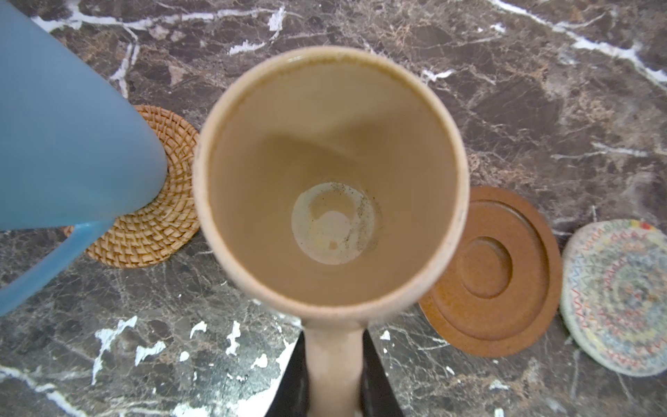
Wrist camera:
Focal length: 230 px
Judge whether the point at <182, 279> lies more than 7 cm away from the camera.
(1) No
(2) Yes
(2)
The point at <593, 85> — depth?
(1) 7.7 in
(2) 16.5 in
(1)
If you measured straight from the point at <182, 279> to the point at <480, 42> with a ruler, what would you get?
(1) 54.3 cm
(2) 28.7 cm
(2)
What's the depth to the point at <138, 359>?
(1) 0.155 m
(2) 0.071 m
(1)
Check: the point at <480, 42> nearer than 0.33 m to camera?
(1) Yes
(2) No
(1)
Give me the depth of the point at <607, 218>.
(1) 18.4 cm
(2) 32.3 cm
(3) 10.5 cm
(1)
